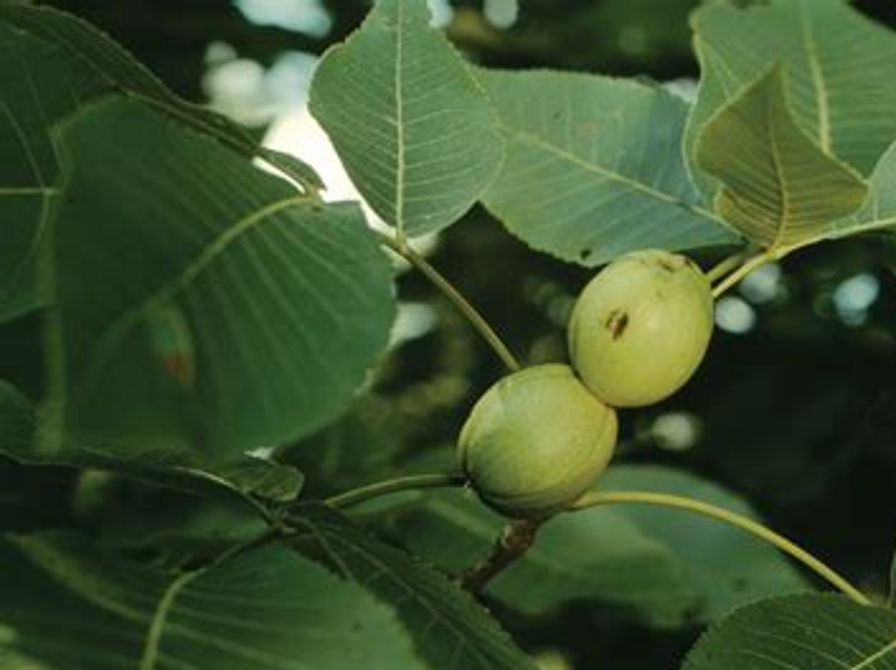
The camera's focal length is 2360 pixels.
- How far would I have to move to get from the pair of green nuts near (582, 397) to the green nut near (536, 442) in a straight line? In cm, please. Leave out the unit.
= 1.4
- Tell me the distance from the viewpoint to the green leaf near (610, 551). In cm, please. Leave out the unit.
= 63.1
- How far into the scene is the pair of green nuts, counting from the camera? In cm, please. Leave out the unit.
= 46.1
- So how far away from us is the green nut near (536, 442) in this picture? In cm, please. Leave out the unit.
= 45.4
